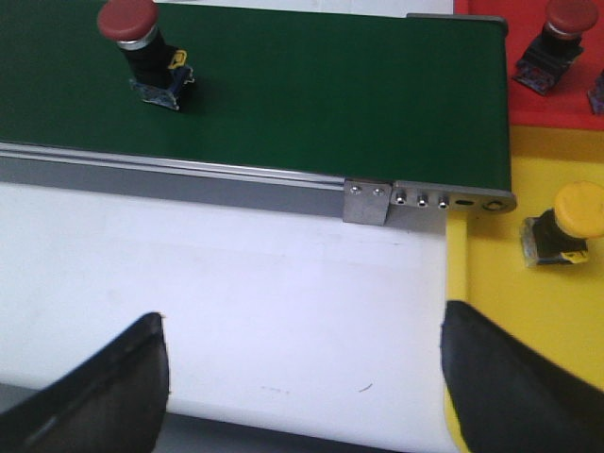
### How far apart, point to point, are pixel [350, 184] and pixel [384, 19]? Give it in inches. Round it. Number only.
6

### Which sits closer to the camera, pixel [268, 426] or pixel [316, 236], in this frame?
pixel [268, 426]

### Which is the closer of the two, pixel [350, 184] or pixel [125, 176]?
pixel [350, 184]

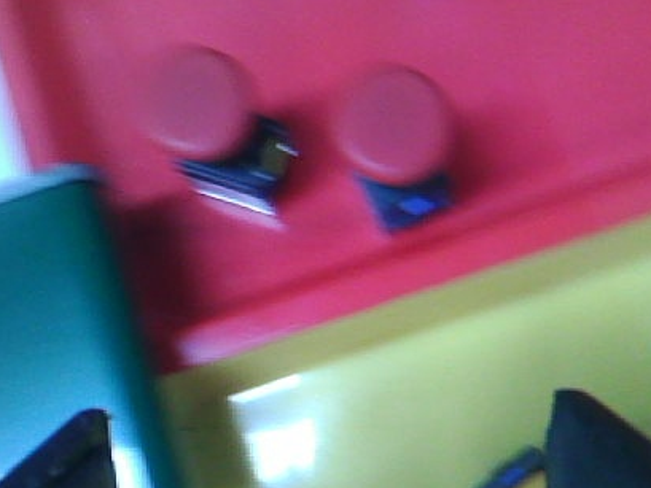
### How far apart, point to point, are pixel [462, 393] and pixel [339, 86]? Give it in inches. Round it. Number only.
5

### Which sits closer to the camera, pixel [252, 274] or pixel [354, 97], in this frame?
pixel [354, 97]

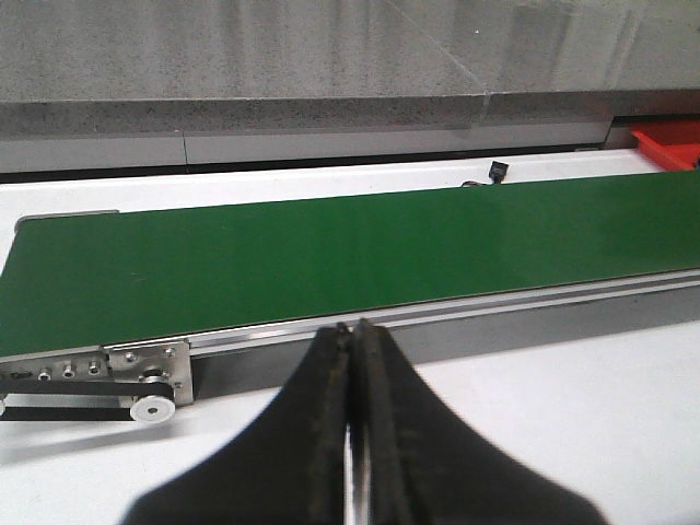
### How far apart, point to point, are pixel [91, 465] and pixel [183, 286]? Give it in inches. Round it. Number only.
5

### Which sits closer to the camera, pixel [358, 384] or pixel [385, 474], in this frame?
pixel [385, 474]

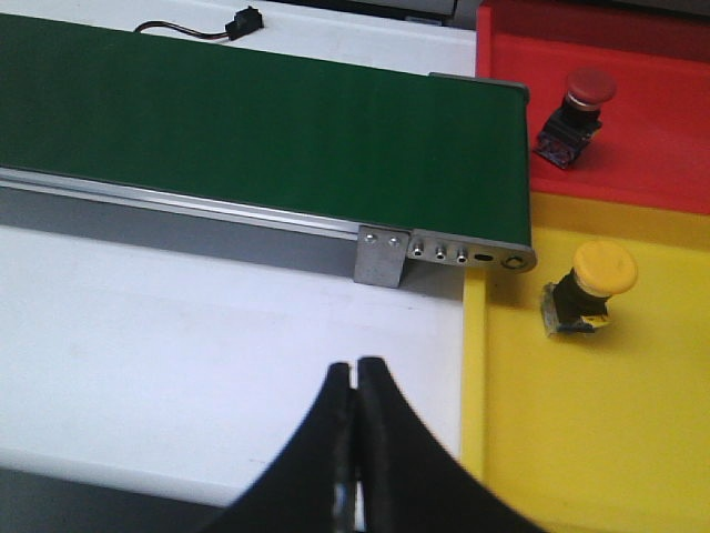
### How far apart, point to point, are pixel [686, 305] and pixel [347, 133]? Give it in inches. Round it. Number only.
11

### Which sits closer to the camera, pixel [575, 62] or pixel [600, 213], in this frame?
pixel [600, 213]

